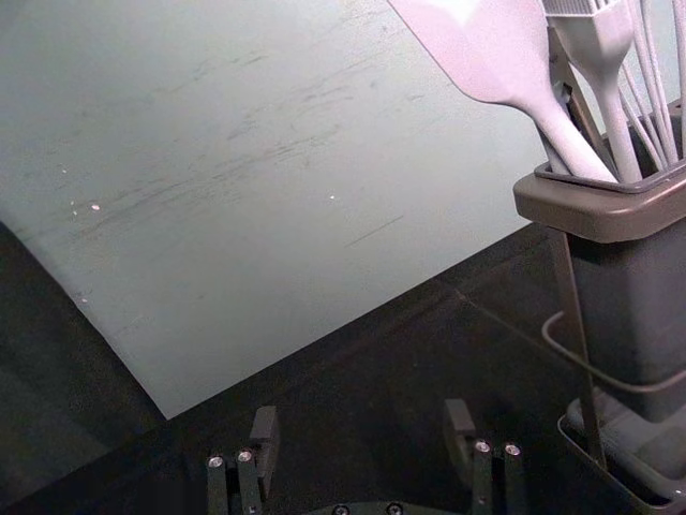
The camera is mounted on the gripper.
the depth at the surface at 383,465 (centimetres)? 34.2cm
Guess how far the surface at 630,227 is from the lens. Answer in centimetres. 17.8cm
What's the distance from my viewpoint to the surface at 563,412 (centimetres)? 34.0cm
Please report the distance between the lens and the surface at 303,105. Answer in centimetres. 64.8cm
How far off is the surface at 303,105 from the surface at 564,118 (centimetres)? 51.2cm
